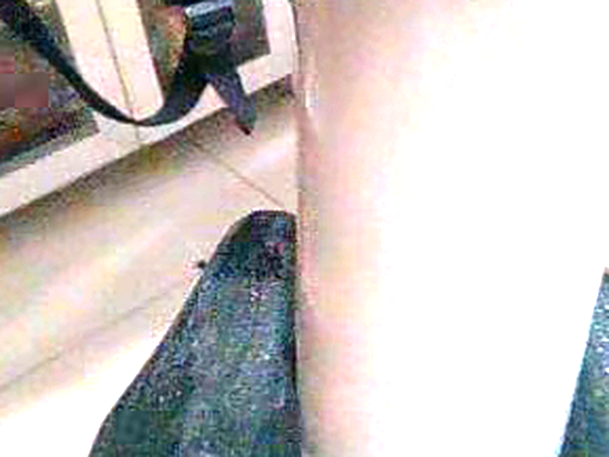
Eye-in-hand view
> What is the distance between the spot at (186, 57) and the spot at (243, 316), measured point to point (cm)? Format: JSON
{"estimate_cm": 45.3}
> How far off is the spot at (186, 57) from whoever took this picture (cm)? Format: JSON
{"estimate_cm": 50.3}
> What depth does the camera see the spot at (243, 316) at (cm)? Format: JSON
{"estimate_cm": 6.8}
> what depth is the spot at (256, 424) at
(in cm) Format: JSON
{"estimate_cm": 6.1}
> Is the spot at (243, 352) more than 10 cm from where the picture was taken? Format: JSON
{"estimate": false}
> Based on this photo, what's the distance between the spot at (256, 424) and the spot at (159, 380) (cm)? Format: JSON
{"estimate_cm": 1.0}
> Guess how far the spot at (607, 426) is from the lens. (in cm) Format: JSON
{"estimate_cm": 6.1}
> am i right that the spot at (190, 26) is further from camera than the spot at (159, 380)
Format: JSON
{"estimate": true}
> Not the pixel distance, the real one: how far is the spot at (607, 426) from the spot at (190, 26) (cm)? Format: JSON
{"estimate_cm": 45.1}
